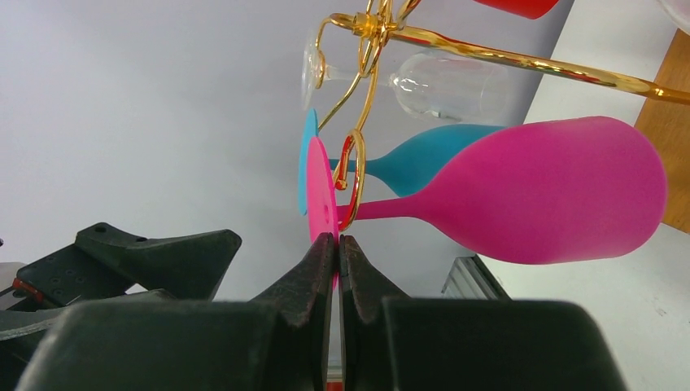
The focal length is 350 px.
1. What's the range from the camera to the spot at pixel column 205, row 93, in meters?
0.461 metres
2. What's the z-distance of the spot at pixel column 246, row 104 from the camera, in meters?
0.476 metres
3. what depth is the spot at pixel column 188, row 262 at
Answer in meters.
0.224 metres
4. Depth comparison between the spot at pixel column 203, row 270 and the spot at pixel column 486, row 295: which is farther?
The spot at pixel column 486, row 295
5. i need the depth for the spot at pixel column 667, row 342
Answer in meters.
0.324 metres
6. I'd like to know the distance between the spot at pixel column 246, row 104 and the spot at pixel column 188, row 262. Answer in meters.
0.302 metres
